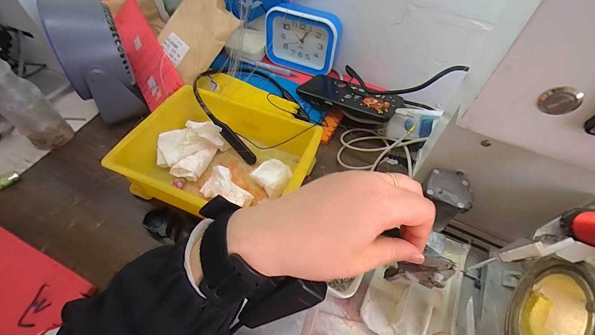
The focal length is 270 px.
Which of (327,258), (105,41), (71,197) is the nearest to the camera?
(327,258)

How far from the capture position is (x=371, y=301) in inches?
12.03

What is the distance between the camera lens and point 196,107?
1.490 feet

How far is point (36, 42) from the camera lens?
510 mm

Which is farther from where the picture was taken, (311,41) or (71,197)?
(311,41)

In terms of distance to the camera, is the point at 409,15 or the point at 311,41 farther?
the point at 311,41

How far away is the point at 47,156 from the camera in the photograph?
0.443 m

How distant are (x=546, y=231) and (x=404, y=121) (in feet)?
0.874

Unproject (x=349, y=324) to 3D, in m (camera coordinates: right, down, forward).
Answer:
(0.058, 0.177, 0.308)

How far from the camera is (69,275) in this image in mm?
327

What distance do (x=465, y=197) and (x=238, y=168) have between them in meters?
0.305

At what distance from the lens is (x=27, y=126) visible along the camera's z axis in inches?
16.17

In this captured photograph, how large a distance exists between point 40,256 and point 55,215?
67 millimetres

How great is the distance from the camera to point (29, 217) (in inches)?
15.95

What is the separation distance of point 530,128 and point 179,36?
1.733 feet

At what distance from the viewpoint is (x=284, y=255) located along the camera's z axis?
17.4cm

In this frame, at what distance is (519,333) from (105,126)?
613 millimetres

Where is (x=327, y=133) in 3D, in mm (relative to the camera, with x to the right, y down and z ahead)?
(52, -57, 466)

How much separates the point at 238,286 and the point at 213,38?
16.74 inches

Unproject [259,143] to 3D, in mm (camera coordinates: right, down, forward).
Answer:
(-64, -40, 456)

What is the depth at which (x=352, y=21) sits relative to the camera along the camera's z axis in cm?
47.4

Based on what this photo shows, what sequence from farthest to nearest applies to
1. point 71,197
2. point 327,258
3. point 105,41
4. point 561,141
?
1. point 105,41
2. point 71,197
3. point 561,141
4. point 327,258

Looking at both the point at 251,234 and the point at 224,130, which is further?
the point at 224,130
